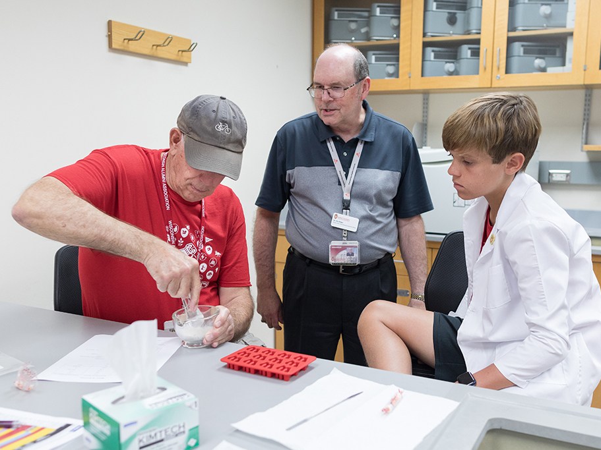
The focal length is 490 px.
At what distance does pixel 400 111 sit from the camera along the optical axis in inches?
134

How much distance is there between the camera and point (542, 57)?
2728mm

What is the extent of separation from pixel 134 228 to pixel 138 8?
4.66 ft

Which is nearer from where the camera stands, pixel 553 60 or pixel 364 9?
pixel 553 60

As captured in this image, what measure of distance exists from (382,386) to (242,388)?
254mm

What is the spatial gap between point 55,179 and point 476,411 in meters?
0.99

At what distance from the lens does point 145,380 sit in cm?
63

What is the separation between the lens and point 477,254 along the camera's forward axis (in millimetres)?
1450

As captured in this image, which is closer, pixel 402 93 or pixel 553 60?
pixel 553 60

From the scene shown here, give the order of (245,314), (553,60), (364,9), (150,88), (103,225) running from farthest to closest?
(364,9) → (553,60) → (150,88) → (245,314) → (103,225)

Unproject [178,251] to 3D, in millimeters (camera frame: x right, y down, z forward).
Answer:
(-258, 56, 1038)

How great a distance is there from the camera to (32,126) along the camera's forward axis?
1716 mm

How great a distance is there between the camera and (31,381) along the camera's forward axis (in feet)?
2.93

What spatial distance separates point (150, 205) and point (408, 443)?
959 millimetres

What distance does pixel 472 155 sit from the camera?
4.35 ft

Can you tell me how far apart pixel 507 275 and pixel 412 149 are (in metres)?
0.86

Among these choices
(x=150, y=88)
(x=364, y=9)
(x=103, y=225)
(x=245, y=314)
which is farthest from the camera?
(x=364, y=9)

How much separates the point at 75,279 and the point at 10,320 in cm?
29

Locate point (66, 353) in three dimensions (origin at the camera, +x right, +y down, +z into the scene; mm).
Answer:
(-490, 270, 1031)

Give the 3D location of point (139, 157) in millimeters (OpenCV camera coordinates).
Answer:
(-459, -192, 1398)

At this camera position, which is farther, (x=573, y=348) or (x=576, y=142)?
(x=576, y=142)

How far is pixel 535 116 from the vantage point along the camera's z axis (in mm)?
1334

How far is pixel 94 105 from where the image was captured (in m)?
1.94
